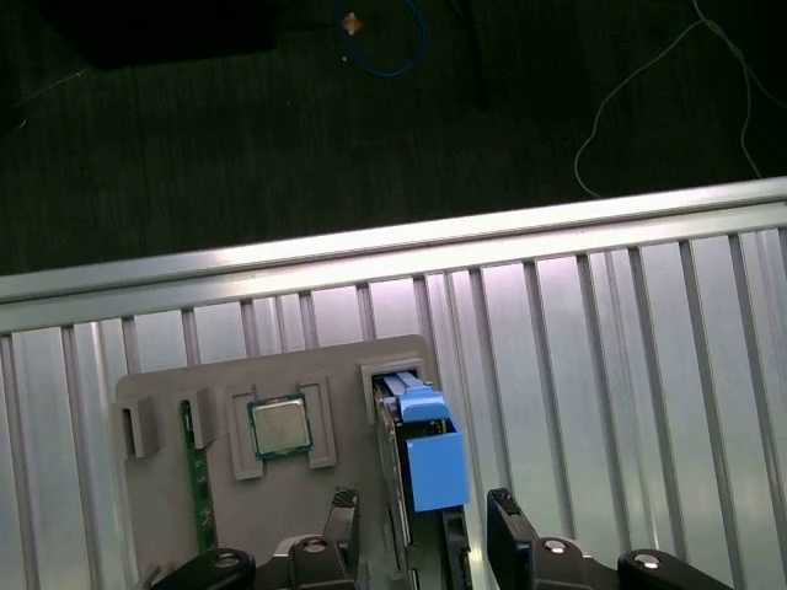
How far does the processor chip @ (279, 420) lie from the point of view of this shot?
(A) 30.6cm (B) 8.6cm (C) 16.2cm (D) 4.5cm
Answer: A
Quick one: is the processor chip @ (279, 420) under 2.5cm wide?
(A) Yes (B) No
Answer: B
